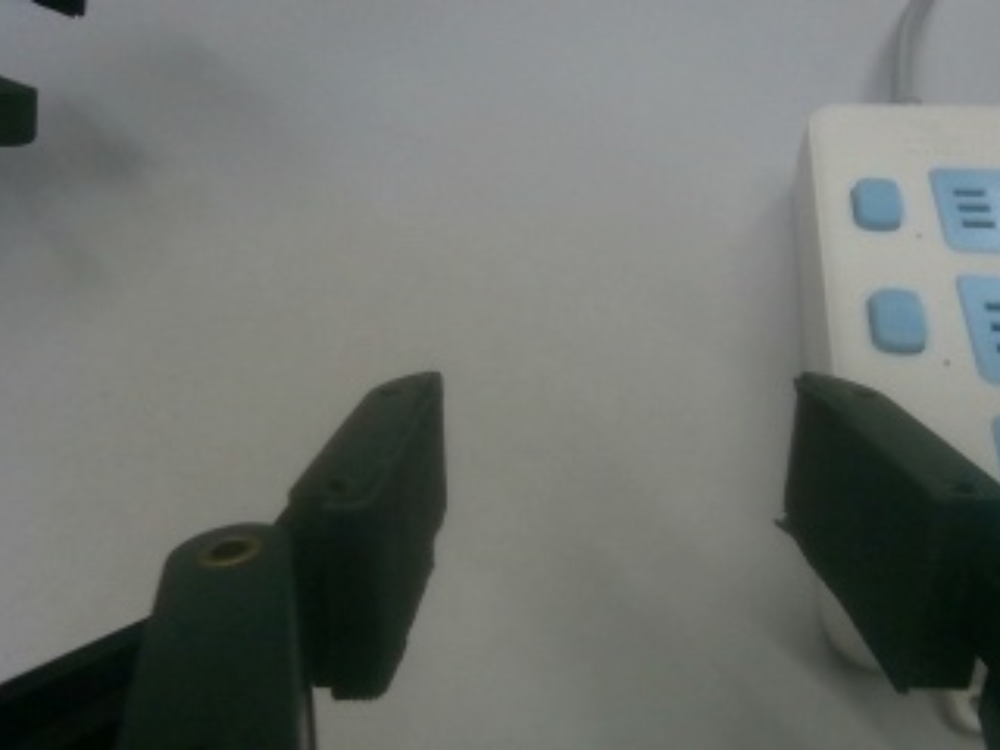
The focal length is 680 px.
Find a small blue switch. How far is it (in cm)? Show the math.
Pixel: (898, 320)
Edge pixels: (870, 320), (923, 320)
Span in the image = 923 - 870 = 53 px
Real span ≈ 1.2 cm
Distance = focal length × real span / span in the image = 680 × 1.2 / 53 = 15.4 cm
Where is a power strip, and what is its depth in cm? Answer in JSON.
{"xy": [970, 314], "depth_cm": 16.1}
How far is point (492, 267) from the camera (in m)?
0.23
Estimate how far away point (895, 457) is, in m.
0.08
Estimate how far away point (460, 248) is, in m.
0.23
